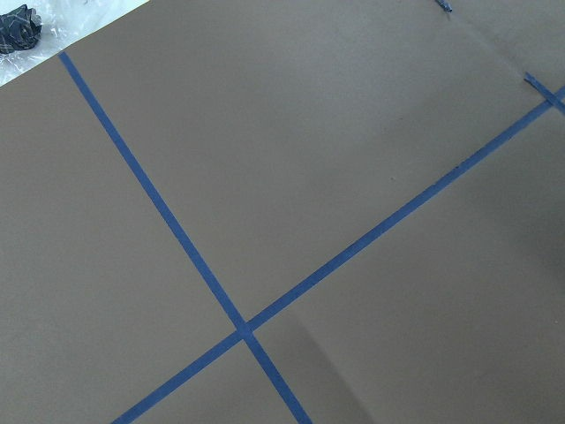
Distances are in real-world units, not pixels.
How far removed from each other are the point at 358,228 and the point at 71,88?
0.365 metres

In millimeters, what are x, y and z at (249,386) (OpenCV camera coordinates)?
(-29, 150, 358)

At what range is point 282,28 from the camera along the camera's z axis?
1.594 ft

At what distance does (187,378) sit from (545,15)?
0.550 meters

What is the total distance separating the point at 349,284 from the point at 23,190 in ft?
1.159

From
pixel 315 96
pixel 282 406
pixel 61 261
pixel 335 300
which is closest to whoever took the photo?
pixel 282 406

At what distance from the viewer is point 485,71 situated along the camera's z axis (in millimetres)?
450

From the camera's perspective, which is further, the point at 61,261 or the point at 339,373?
the point at 61,261

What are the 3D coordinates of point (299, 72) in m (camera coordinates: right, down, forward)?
(0.019, -0.160, 0.464)

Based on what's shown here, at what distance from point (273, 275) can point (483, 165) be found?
238 mm

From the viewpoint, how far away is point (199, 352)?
1.214 feet

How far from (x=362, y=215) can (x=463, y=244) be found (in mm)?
97

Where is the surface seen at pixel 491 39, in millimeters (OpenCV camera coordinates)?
(236, -199, 464)

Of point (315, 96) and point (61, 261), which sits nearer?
point (61, 261)

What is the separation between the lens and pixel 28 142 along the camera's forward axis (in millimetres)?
454

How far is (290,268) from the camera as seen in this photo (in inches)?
15.39

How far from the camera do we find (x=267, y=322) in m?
0.376

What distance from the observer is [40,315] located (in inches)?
15.33

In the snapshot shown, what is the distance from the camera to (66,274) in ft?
1.317

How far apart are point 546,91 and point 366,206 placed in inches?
9.29

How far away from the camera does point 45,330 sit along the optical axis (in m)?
0.384

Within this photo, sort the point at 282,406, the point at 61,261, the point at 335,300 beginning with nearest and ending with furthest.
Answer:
the point at 282,406 → the point at 335,300 → the point at 61,261

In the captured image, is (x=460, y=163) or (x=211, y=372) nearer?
(x=211, y=372)
